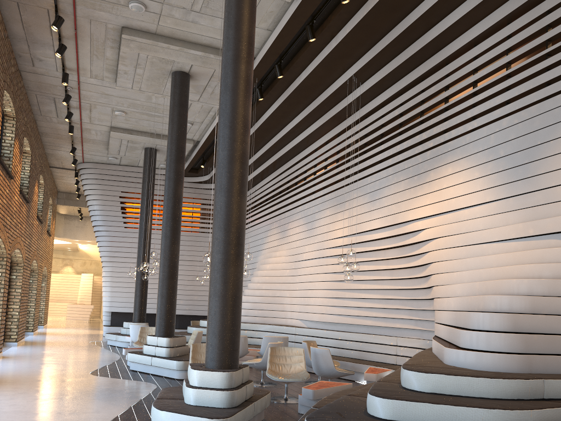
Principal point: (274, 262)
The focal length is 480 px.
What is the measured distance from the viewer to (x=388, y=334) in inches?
372

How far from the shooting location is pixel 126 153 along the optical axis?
15.4 metres

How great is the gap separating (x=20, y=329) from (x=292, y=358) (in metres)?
9.40

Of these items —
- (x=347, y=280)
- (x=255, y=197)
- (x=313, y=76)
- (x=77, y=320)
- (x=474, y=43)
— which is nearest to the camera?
(x=474, y=43)

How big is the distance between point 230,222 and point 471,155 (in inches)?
144

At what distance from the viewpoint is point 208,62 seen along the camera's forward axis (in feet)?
30.5

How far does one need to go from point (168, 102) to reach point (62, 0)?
396 centimetres

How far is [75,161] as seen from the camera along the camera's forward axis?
1629 cm

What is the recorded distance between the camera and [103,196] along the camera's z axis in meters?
17.2

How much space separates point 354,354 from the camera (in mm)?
9965

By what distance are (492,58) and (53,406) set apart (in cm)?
739

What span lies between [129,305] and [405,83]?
41.7 feet

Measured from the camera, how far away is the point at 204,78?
1000 cm

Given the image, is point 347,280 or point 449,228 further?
point 347,280

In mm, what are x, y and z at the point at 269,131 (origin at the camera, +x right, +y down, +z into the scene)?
(-142, -3323, 12211)

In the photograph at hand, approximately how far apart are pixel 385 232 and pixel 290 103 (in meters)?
3.81

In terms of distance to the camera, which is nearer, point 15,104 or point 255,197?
point 15,104

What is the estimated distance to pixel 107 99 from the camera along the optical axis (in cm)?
1160

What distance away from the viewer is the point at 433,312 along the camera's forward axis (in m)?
8.17

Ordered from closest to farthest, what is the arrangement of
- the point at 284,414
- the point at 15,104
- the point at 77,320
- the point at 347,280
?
the point at 284,414
the point at 347,280
the point at 15,104
the point at 77,320

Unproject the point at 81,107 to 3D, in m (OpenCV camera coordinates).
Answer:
(-4.86, -3.91, 12.17)

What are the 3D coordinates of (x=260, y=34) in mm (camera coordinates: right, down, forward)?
(-254, -4018, 8518)

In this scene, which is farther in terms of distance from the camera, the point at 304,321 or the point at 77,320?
the point at 77,320
